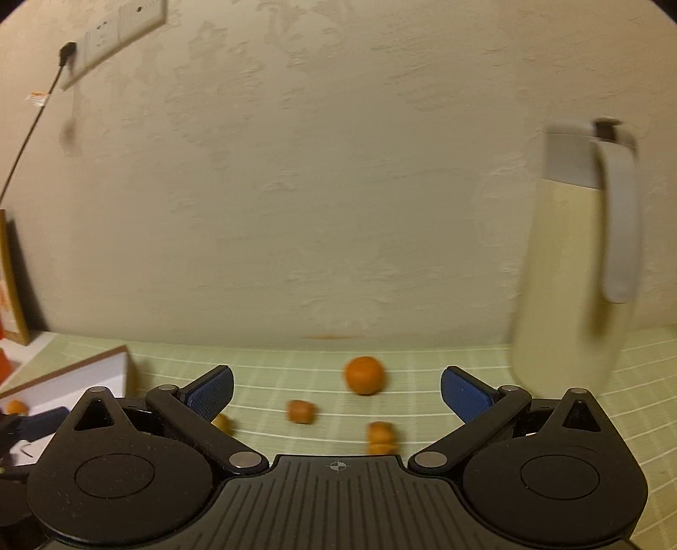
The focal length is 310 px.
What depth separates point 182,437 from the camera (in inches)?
2.62

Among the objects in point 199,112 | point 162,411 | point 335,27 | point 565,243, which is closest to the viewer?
point 162,411

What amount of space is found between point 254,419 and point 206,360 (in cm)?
14.0

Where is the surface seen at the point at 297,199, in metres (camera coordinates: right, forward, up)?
(-0.043, 0.338, 0.101)

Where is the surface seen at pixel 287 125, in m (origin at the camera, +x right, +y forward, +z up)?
(-0.052, 0.303, 0.177)

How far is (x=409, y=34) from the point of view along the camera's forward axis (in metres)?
0.239

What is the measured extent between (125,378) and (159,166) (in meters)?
0.267

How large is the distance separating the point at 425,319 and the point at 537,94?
11.73 inches

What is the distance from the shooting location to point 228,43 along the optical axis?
0.266 metres

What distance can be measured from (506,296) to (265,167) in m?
0.316

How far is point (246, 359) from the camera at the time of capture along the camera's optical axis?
0.387 metres

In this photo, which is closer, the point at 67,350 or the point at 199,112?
the point at 199,112

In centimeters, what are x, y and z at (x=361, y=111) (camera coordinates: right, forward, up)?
(2.5, 28.7, 18.2)

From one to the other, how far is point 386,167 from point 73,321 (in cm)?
67.6

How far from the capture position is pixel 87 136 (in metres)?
0.334

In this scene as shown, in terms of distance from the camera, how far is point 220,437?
66 millimetres

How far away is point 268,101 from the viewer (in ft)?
0.966

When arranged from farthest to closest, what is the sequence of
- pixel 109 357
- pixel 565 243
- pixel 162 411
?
pixel 109 357
pixel 565 243
pixel 162 411

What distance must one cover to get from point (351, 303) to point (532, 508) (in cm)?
34.5

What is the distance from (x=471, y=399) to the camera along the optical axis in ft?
0.332

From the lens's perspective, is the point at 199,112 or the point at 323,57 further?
the point at 199,112

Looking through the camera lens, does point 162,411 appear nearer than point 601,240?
Yes

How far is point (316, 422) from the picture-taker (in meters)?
0.285
